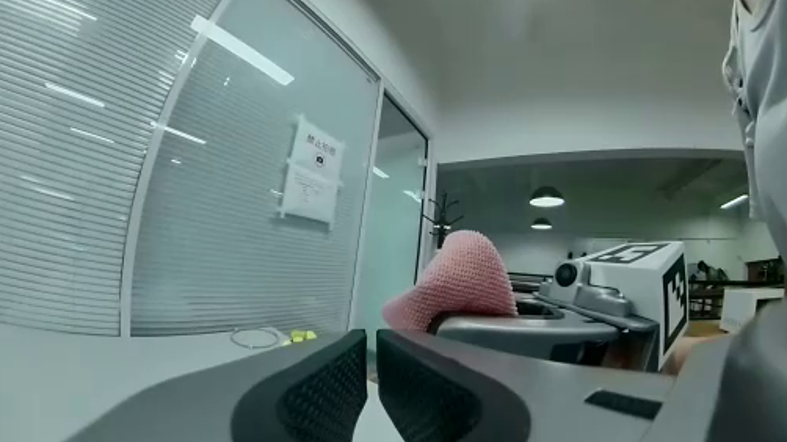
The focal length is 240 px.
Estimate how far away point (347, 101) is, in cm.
126.2
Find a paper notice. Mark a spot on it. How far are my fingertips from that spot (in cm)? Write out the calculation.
Where the fingertips would meet: pixel (380, 324), depth ~ 11.0 cm
Paper notice: pixel (311, 179), depth ~ 108.6 cm
Forward = object depth - fingertip depth = 108.6 - 11.0 = 97.6 cm
Right of the fingertips ~ -25.7 cm
Down from the fingertips ~ -22.6 cm
Straight-line distance = sqrt(forward**2 + right**2 + down**2) = sqrt(97.6**2 + (-25.7)**2 + (-22.6)**2) = 103.4 cm
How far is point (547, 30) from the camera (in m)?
1.619
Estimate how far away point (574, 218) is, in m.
2.923
